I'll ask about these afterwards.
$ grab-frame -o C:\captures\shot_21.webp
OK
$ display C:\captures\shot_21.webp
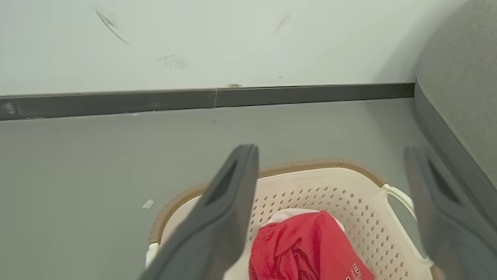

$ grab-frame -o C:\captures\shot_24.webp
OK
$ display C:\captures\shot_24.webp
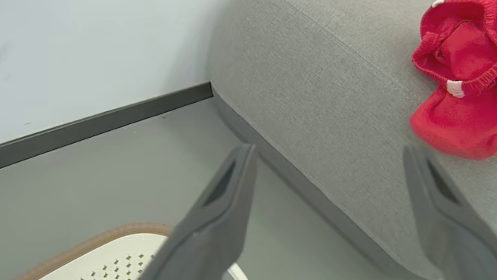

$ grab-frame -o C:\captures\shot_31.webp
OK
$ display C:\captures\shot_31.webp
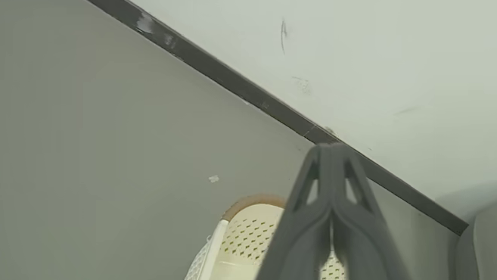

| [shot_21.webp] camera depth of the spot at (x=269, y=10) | 58 centimetres. |
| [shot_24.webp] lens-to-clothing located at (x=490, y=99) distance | 39 centimetres. |
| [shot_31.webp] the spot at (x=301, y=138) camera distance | 72 centimetres. |
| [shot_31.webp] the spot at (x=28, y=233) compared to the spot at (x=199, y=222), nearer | The spot at (x=28, y=233). |
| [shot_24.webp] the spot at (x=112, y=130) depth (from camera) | 73 centimetres. |
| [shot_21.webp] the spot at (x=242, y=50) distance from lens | 63 centimetres. |
